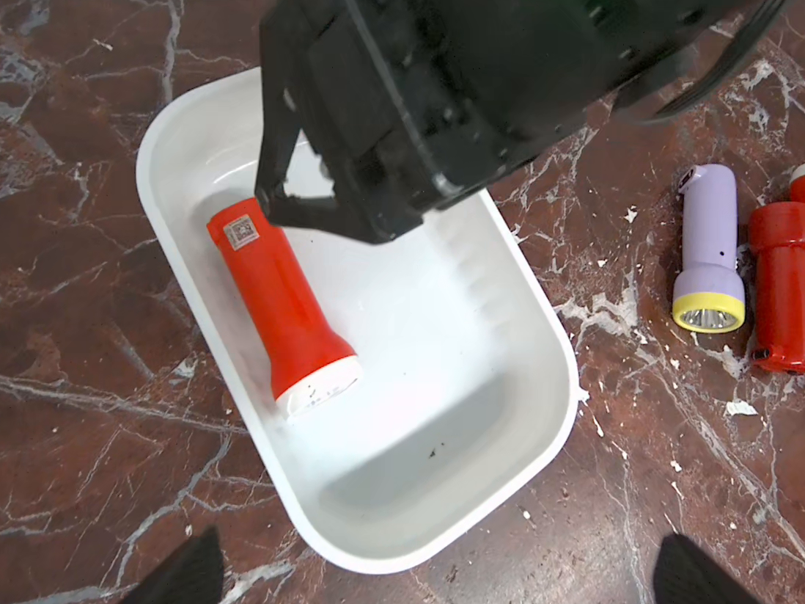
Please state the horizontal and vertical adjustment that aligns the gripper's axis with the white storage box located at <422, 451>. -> left by 0.9 cm, down by 13.5 cm
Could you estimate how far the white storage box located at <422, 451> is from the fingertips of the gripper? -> 21.1 cm
